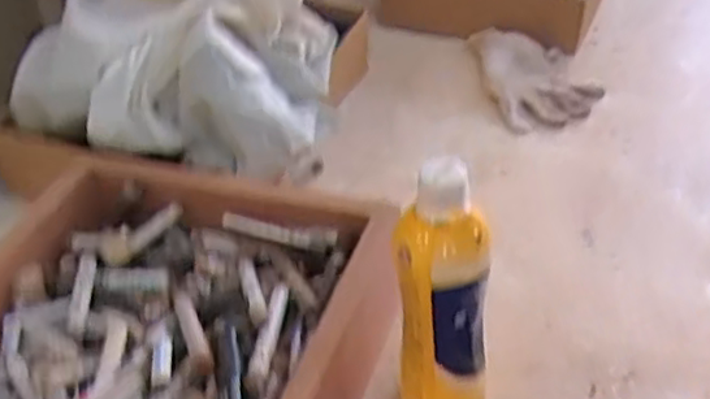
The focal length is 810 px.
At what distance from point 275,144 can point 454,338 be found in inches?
10.44

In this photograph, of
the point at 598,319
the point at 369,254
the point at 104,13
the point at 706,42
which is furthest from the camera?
the point at 706,42

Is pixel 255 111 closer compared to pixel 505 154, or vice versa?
pixel 255 111

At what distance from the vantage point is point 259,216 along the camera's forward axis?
65.6cm

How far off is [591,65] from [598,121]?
11.3cm

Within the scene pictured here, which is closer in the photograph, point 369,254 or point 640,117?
point 369,254

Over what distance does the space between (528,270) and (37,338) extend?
403 mm

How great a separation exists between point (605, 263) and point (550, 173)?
12.5cm

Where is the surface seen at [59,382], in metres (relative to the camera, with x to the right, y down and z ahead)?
(-0.201, 0.124, 0.557)

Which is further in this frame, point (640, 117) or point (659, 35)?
point (659, 35)

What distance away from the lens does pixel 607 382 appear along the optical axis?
0.616m

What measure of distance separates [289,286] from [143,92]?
276 millimetres

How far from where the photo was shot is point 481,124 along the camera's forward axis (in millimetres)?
867

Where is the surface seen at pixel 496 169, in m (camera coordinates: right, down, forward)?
(0.142, -0.030, 0.810)

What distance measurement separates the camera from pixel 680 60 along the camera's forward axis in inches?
37.09

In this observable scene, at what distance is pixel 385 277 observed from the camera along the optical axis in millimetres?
603

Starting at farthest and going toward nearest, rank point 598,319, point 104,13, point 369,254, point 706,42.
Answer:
point 706,42 > point 104,13 > point 598,319 > point 369,254

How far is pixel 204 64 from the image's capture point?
715mm

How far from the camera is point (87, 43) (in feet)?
2.492

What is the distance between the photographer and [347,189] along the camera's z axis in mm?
823

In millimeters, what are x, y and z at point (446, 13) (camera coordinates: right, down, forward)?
(109, -221, 961)

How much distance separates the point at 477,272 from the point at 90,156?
15.60 inches

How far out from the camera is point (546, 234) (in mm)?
741
